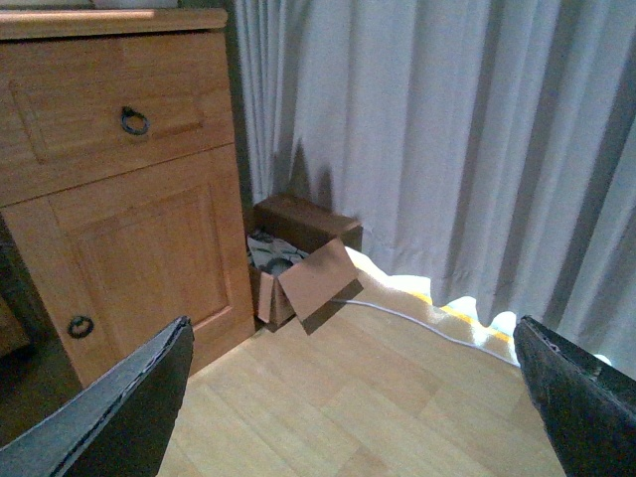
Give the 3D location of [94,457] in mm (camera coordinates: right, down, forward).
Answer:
(-37, 35, 64)

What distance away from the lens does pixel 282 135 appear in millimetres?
1196

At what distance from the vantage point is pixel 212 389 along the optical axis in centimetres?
90.5

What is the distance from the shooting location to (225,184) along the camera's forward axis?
0.802 metres

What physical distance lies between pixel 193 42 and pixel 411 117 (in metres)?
0.505

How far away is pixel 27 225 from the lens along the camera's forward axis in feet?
1.841

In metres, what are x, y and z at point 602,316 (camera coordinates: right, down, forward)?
(0.589, 0.152, 0.811)

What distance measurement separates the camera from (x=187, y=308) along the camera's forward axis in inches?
32.88

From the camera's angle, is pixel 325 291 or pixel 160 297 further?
pixel 325 291

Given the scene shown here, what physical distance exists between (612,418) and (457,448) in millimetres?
824

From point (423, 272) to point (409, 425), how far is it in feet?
1.268

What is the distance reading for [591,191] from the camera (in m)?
0.733

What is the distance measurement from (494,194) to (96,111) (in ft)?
2.499

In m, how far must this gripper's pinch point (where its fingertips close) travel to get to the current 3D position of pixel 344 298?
1.078

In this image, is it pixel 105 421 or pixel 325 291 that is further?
pixel 325 291

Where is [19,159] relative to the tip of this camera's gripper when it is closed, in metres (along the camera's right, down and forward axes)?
(-0.409, -0.135, 0.426)

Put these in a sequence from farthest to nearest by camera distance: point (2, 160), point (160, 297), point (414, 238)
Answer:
point (414, 238) → point (160, 297) → point (2, 160)

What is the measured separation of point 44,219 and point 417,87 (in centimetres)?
76.6

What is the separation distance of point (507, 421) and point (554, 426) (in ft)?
2.888

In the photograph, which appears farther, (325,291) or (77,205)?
(325,291)

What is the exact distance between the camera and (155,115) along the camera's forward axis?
2.095 feet

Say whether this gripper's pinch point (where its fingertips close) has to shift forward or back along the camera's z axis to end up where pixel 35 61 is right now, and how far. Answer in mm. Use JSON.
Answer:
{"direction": "forward", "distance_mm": 401}

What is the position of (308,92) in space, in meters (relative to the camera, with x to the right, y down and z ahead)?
(-0.027, -0.415, 1.089)

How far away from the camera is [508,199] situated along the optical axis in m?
0.815

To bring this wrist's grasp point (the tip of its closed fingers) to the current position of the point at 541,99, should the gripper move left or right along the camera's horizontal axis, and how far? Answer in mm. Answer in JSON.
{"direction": "right", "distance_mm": 405}

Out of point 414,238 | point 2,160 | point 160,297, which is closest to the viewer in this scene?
point 2,160

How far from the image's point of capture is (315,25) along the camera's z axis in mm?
1000
